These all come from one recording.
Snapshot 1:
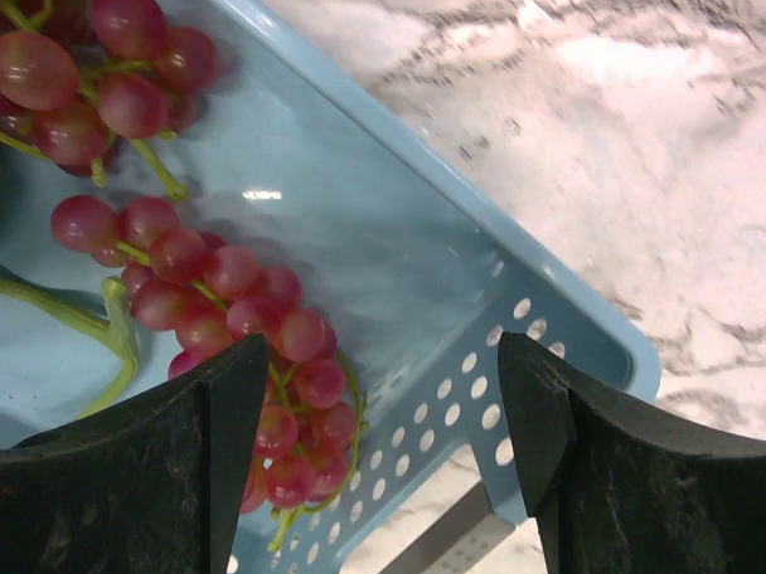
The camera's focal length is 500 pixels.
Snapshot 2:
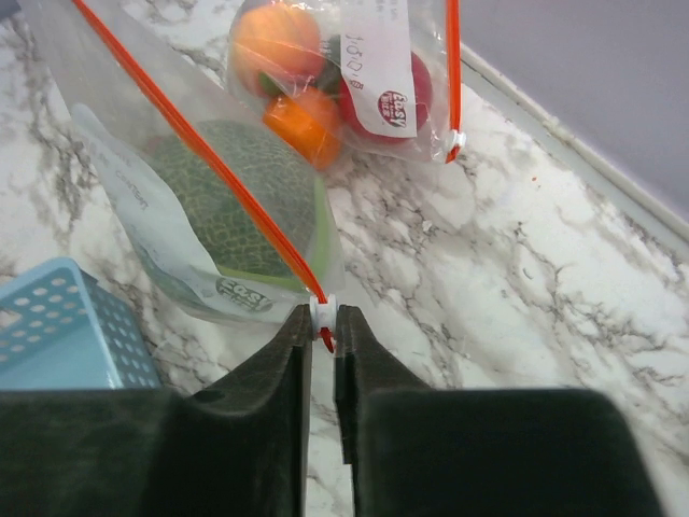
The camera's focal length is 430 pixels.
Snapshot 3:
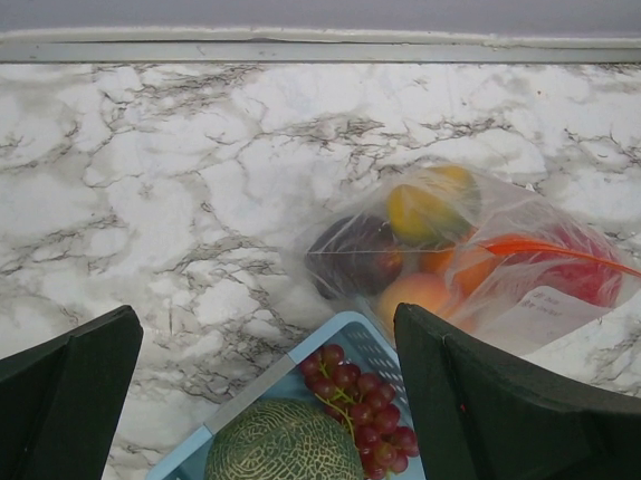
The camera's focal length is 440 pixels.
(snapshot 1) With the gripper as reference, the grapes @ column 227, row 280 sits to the left.
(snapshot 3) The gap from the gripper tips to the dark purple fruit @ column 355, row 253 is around 23.3 cm.
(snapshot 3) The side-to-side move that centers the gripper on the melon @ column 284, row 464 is 0.5 cm right.
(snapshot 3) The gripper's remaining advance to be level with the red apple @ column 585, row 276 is 8.9 cm.
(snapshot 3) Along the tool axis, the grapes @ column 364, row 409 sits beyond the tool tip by 5.6 cm.
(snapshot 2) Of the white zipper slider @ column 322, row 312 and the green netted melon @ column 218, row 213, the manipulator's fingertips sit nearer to the white zipper slider.
